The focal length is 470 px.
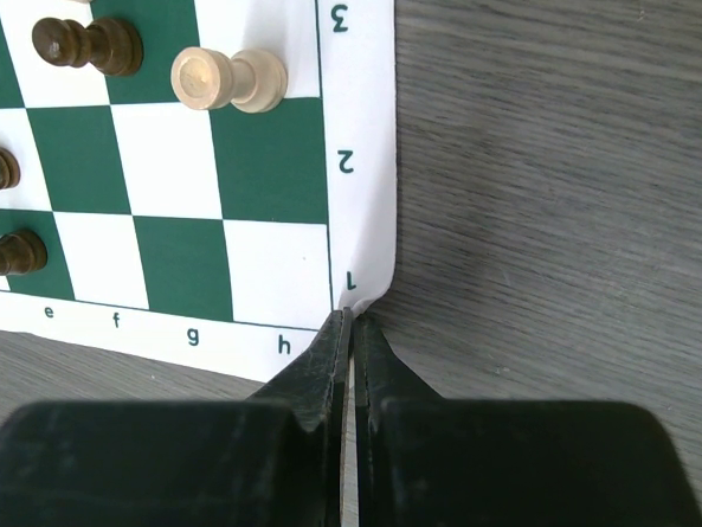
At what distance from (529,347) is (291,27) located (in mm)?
113

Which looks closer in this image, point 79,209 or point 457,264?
point 457,264

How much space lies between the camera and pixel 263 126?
0.138 metres

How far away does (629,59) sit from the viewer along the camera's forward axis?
4.17 inches

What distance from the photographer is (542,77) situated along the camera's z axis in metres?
0.113

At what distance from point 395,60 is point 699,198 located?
0.272 feet

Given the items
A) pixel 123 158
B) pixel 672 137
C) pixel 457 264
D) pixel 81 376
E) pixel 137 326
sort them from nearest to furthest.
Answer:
1. pixel 672 137
2. pixel 457 264
3. pixel 123 158
4. pixel 137 326
5. pixel 81 376

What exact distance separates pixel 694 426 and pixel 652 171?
76 millimetres

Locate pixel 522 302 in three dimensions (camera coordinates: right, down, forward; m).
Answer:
(0.050, 0.011, 0.133)

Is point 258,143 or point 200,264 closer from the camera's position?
point 258,143

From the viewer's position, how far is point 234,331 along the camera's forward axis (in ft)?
0.547

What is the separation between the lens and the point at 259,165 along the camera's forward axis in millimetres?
143

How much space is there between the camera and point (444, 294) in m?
0.139

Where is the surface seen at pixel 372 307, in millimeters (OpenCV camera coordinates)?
(7, 14, 148)

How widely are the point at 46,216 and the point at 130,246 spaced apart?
3.8 cm

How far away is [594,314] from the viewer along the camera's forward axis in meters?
0.128

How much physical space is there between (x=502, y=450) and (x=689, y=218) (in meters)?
0.112

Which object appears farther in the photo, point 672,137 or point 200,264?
point 200,264

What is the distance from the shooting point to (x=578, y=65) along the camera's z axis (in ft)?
0.359

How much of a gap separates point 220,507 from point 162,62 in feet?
0.469

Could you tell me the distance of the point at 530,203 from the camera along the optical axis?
12.3cm

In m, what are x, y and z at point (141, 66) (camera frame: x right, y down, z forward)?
(-0.064, -0.060, 0.144)

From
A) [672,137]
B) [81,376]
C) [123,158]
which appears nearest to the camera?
[672,137]
